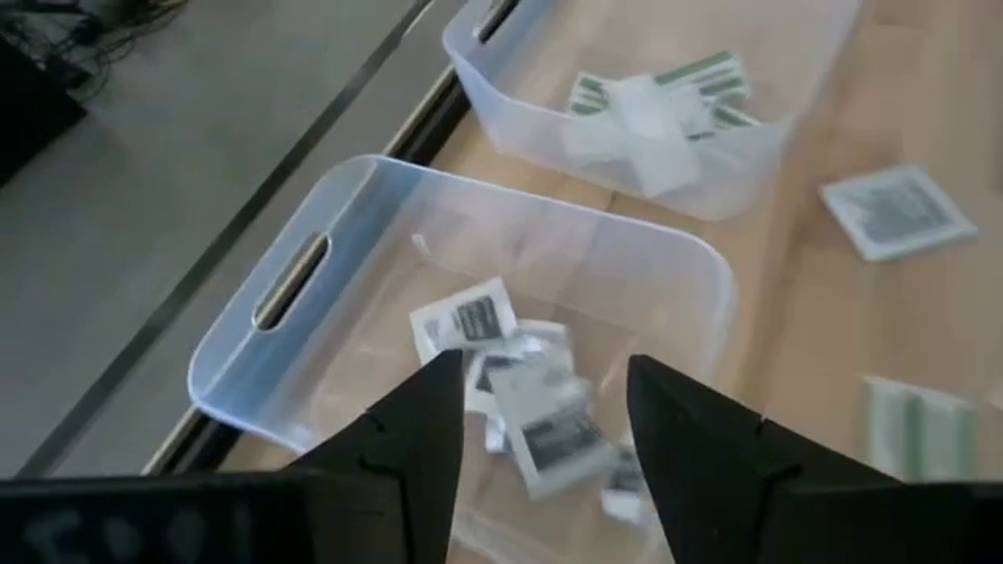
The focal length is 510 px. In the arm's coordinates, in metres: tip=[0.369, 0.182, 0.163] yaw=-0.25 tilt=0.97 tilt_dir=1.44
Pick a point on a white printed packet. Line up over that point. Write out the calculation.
White printed packet: pixel (900, 218)
Going straight down, the gripper lands at: (588, 513)
Error right in the picture ≈ 0.181 m
Error up in the picture ≈ 0.137 m
Picture right, in the arm's axes = (cos(yaw), sin(yaw)) = (cos(-0.25), sin(-0.25)) = (0.969, -0.247)
Picture up, in the arm's axes = (-sin(yaw), cos(yaw)) = (0.247, 0.969)
Move = error right × picture right + error up × picture up = 0.181 × (0.969, -0.247) + 0.137 × (0.247, 0.969) = (0.209, 0.088) m
Target = tip + move = (0.369, 0.182) + (0.209, 0.088) = (0.578, 0.270) m
Length of the move = √(0.209² + 0.088²) = 0.227 m
Lined up to begin with (within 0.02 m)? 0.227 ≥ 0.02, so no
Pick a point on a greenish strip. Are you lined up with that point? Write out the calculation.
Greenish strip: pixel (723, 57)
Going straight down, the gripper lands at: (588, 513)
Error right in the picture ≈ 0.113 m
Error up in the picture ≈ 0.259 m
Picture right, in the arm's axes = (cos(yaw), sin(yaw)) = (cos(-0.25), sin(-0.25)) = (0.969, -0.247)
Picture up, in the arm's axes = (-sin(yaw), cos(yaw)) = (0.247, 0.969)
Move = error right × picture right + error up × picture up = 0.113 × (0.969, -0.247) + 0.259 × (0.247, 0.969) = (0.173, 0.223) m
Target = tip + move = (0.369, 0.182) + (0.173, 0.223) = (0.542, 0.405) m
Length of the move = √(0.173² + 0.223²) = 0.282 m
Lined up (within 0.02 m)? 0.282 ≥ 0.02, so no
